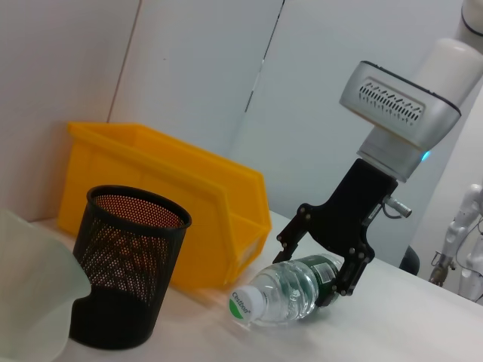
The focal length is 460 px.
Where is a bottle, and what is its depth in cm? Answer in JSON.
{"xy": [290, 289], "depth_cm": 45.6}
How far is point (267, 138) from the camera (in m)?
0.910
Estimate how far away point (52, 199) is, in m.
0.523
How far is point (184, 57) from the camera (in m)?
0.646
